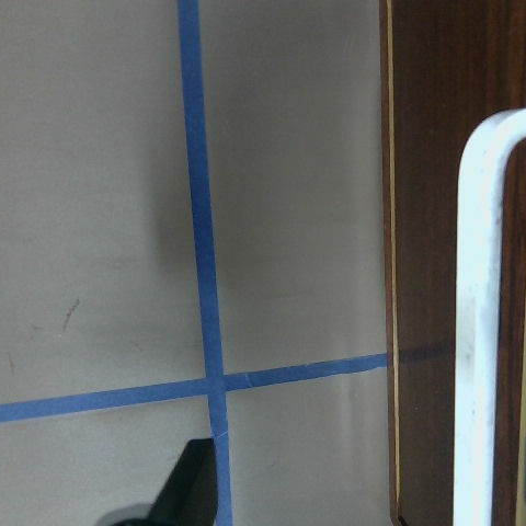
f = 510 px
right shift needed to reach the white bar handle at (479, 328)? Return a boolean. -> true
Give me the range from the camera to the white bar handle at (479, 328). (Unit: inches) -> 5.9 inches
